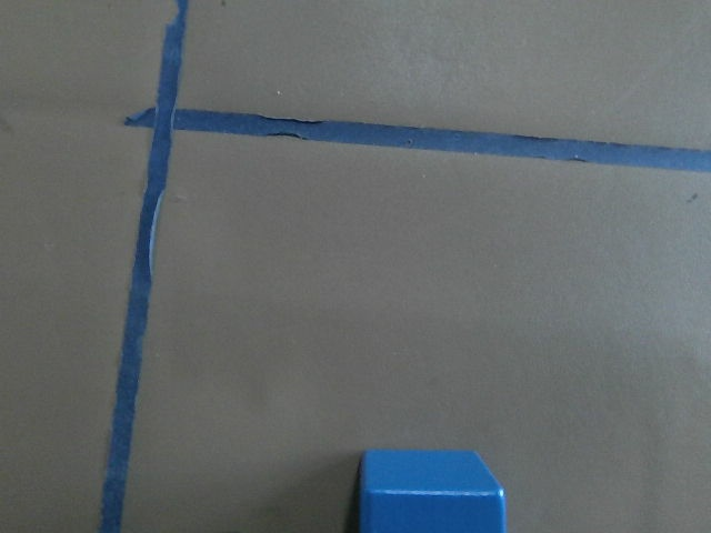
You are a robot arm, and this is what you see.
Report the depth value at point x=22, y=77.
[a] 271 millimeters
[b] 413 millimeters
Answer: [a]
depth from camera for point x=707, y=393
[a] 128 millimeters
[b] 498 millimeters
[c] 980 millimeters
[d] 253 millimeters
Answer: [d]
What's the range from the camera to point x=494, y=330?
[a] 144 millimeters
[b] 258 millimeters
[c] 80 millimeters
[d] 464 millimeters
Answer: [b]
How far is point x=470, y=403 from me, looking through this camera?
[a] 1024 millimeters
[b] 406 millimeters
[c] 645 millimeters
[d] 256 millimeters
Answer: [d]
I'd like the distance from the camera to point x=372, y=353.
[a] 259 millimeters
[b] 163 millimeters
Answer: [a]
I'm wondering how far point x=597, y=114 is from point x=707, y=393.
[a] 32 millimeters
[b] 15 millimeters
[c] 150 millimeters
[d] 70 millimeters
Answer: [c]
